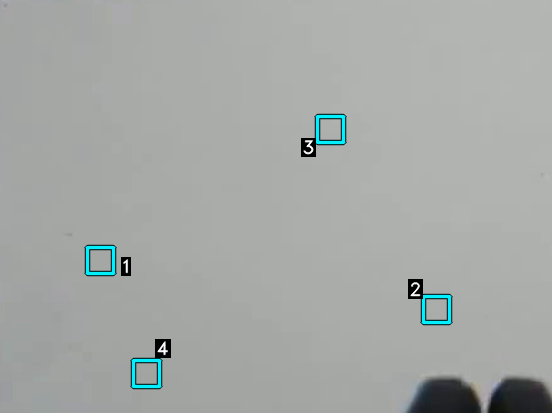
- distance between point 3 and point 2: 14.2 centimetres.
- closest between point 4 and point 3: Point 4.
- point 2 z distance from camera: 39.9 centimetres.
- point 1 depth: 45.6 centimetres.
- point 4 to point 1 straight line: 7.5 centimetres.
